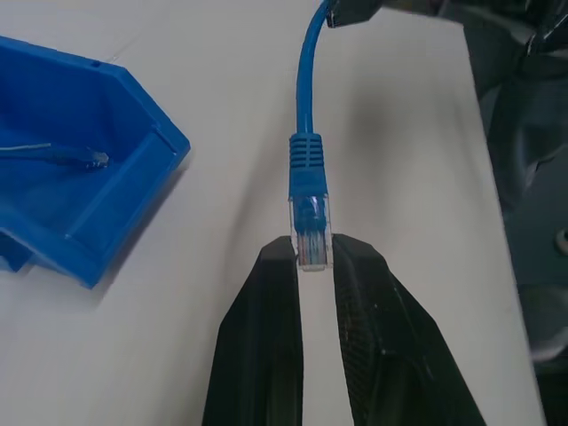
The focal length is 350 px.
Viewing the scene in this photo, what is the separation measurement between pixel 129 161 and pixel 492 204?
10.83 inches

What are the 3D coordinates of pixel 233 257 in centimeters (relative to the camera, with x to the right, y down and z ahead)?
(-3.2, 2.8, 22.8)

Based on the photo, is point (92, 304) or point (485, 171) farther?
point (485, 171)

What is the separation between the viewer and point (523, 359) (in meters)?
0.211

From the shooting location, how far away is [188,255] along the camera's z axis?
0.226m

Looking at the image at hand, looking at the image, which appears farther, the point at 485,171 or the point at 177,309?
the point at 485,171

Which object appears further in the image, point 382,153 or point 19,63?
point 382,153

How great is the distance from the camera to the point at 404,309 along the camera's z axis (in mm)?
66

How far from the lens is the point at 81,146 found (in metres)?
0.249

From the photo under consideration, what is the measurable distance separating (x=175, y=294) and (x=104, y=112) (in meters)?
0.125

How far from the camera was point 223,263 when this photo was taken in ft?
0.739

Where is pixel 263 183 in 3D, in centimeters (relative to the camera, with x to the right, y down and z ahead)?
(-1.6, -2.4, 27.0)

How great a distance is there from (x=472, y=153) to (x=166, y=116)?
10.67 inches

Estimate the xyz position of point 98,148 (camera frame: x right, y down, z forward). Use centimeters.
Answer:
(-13.2, -4.7, 24.8)

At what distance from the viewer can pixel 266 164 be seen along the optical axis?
282 millimetres

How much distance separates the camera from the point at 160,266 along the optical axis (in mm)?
218

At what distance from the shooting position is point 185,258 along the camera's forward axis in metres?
0.224

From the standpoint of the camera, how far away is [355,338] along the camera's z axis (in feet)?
0.229

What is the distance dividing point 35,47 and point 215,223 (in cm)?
15.5

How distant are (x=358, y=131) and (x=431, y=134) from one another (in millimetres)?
77

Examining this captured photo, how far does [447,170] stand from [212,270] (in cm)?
21.9
